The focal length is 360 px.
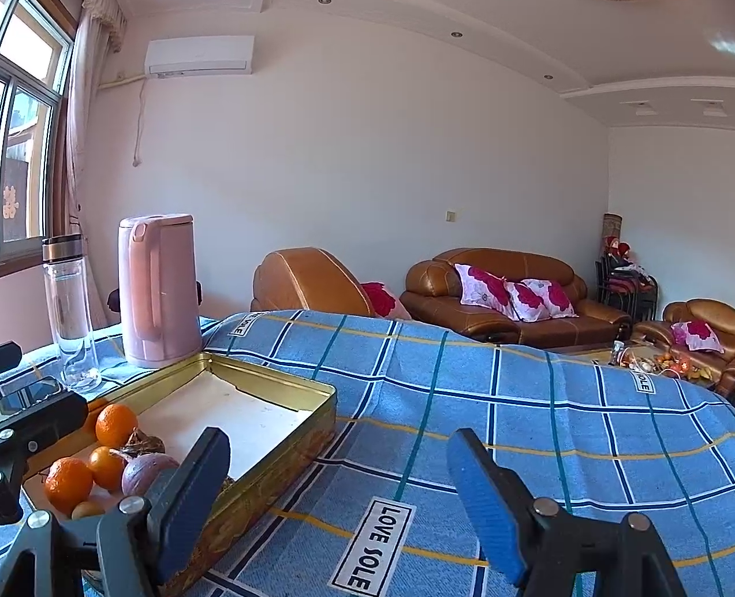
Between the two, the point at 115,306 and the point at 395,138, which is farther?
the point at 395,138

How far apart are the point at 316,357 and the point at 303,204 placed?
7.365 feet

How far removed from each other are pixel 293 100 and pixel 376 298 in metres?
1.62

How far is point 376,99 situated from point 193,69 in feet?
4.68

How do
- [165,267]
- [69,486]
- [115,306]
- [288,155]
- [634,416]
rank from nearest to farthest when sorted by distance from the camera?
1. [69,486]
2. [634,416]
3. [165,267]
4. [115,306]
5. [288,155]

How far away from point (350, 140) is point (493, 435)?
2.62m

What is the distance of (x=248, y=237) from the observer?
8.071ft

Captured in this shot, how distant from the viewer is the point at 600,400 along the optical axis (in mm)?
370

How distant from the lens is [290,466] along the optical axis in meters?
0.25

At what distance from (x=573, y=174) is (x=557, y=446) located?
4.13 meters

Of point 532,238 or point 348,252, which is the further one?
point 532,238

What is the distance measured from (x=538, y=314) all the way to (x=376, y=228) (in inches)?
56.24

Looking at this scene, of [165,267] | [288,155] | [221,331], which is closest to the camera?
[165,267]

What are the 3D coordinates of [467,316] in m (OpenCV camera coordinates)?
(0.647, 0.108, 2.232)

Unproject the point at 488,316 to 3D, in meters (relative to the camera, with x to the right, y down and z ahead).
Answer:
(0.799, 0.107, 2.253)

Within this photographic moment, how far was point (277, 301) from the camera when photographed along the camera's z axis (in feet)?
5.45

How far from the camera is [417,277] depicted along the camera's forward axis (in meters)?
2.77

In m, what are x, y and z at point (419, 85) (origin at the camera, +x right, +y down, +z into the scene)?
(0.480, -1.853, 2.649)

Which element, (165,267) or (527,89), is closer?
(165,267)

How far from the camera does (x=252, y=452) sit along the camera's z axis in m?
0.29

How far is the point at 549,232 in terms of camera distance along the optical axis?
133.86 inches

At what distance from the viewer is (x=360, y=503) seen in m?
0.25

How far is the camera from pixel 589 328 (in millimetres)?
2501
